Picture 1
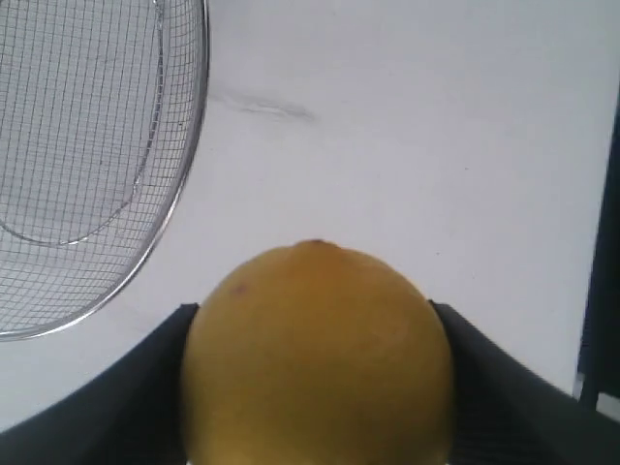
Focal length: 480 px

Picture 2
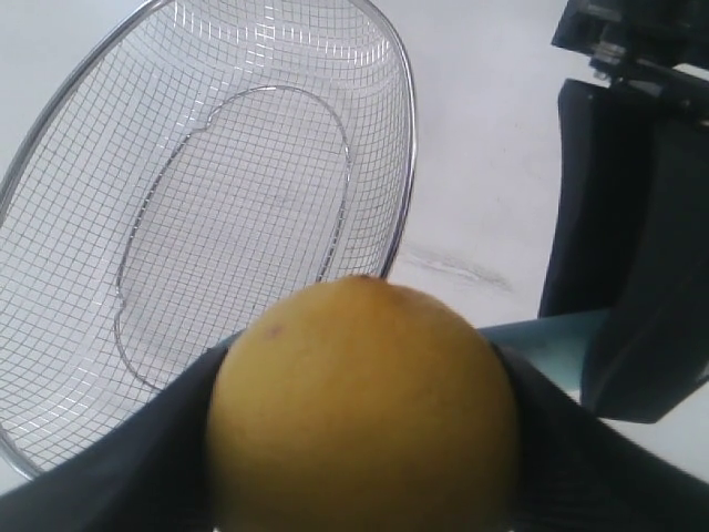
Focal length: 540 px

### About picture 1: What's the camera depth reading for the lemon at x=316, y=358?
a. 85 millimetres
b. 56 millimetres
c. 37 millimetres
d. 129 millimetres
a

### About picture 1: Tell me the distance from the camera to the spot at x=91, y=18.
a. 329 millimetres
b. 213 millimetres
a

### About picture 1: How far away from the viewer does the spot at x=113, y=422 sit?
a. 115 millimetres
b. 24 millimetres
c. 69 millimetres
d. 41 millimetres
c

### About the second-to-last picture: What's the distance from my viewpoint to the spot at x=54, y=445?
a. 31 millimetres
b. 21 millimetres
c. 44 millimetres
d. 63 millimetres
d

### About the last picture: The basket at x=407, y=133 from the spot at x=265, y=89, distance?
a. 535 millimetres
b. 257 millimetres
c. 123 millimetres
c

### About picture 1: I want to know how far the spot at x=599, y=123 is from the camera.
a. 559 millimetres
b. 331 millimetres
b

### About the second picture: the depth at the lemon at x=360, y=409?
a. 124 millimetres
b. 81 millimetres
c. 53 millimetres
b

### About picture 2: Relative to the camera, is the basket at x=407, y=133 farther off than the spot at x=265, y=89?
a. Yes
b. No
b

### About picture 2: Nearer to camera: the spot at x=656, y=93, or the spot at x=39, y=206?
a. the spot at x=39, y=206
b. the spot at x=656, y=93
b

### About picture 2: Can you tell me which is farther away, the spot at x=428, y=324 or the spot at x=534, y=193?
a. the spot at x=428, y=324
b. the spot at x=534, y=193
b

